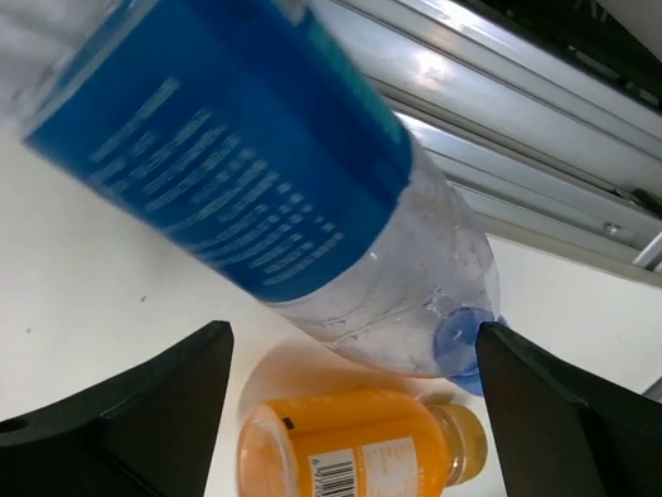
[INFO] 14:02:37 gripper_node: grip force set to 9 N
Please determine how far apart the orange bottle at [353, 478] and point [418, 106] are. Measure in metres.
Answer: The actual distance between the orange bottle at [353, 478] and point [418, 106] is close to 0.145 m.
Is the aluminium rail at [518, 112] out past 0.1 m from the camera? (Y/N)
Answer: Y
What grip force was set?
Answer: 9 N
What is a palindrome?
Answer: A palindrome is a word or phrase that reads the same forwards and backwards.
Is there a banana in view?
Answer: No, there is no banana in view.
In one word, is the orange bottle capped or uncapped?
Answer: Capped
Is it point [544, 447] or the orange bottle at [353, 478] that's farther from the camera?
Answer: Measured from the camera, the farther of point [544, 447] and the orange bottle at [353, 478] is the orange bottle at [353, 478].
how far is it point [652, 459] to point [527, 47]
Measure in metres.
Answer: A string stretched from point [652, 459] to point [527, 47] would measure 0.165 m.
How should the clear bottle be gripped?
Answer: Grip it gently around its middle so the thin plastic isn't crushed.
